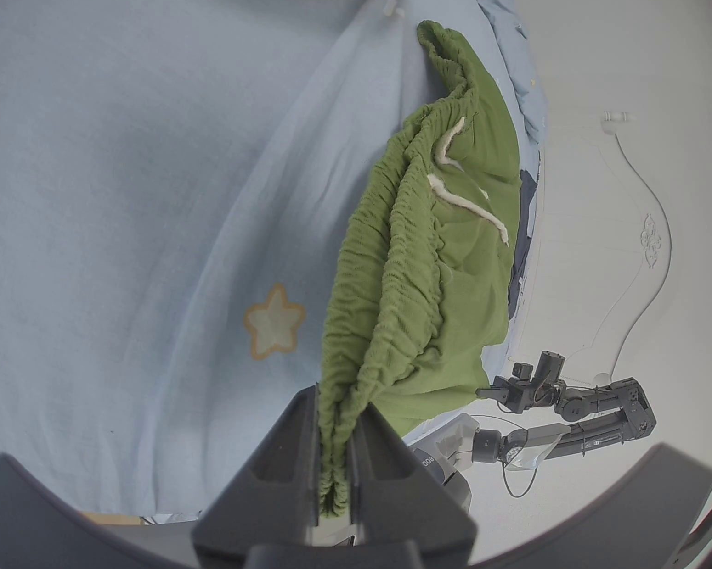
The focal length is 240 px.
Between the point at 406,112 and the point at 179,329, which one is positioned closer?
the point at 179,329

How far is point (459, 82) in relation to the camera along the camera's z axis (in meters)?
0.154

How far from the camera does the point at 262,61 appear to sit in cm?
7.7

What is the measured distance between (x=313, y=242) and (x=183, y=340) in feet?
0.256

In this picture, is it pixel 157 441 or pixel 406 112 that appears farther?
pixel 406 112

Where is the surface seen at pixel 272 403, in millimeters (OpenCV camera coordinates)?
(-46, 69, 123)

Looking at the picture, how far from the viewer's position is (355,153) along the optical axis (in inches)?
5.21

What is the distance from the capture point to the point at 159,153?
6.2 cm

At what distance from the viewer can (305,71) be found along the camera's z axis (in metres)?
0.093

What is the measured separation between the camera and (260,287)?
105mm

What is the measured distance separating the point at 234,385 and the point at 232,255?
6.4 centimetres

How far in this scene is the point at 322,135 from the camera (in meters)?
0.112

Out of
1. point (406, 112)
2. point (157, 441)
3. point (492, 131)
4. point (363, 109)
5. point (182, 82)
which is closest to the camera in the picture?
point (182, 82)

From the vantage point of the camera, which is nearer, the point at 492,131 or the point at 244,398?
the point at 244,398

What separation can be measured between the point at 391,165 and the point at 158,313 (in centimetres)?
13.6

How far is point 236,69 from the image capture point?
7.1cm

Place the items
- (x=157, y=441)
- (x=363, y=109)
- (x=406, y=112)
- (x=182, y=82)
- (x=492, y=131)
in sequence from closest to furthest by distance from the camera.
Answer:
(x=182, y=82)
(x=157, y=441)
(x=363, y=109)
(x=406, y=112)
(x=492, y=131)

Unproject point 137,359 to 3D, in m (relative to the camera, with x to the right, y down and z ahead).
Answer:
(-0.083, 0.031, 0.068)

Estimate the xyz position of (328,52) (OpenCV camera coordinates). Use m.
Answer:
(-0.012, -0.131, 0.098)

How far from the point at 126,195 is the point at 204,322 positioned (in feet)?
0.191

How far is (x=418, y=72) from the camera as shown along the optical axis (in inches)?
6.37

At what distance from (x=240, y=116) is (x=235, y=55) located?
31 mm

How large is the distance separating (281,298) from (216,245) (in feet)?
0.138
